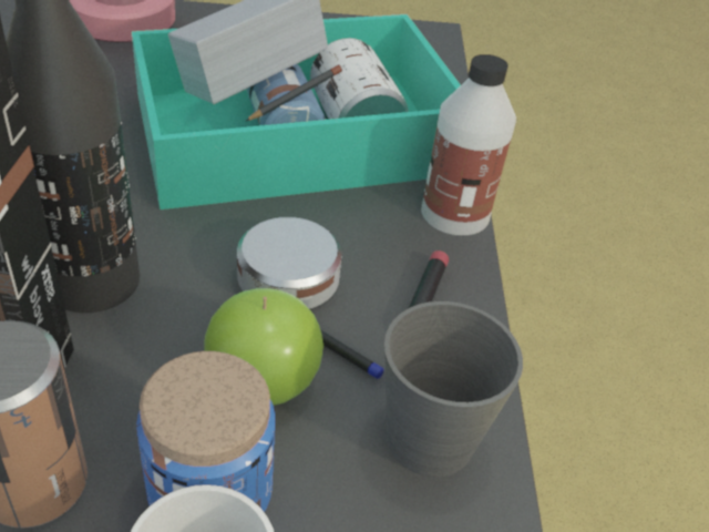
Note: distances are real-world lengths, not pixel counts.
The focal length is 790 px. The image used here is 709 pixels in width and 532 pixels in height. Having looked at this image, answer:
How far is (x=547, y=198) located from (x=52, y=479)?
5.864 ft

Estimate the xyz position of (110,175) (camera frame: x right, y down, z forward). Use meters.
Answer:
(-0.171, -0.063, 0.548)

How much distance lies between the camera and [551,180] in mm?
2150

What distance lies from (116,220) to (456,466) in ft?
0.975

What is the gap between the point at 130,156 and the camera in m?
0.771

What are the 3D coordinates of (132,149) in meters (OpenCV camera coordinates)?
(-0.221, -0.116, 0.781)

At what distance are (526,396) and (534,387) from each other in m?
0.031

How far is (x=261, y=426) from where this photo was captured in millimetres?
441

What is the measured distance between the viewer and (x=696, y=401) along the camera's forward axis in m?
1.625

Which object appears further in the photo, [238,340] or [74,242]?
[74,242]

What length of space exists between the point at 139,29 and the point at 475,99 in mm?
473

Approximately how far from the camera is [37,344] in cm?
43.2

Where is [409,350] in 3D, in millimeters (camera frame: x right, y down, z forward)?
(37, 57, 538)

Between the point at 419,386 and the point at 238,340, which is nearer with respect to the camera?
the point at 238,340

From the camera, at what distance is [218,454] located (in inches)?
16.75

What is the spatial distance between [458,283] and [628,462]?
985mm

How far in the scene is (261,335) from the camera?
0.519 meters

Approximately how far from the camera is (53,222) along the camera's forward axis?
0.553 metres

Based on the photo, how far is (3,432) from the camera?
0.413 meters

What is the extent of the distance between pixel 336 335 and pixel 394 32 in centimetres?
41.5
